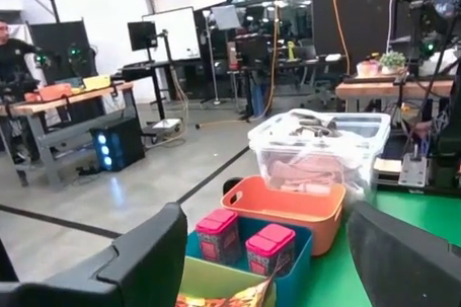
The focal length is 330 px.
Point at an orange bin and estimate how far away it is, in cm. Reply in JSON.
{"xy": [308, 210], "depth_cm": 64.5}
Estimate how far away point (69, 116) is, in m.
3.364
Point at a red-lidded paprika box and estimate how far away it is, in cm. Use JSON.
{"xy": [216, 229], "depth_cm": 50.8}
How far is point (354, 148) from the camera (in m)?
0.577
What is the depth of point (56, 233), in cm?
240.5
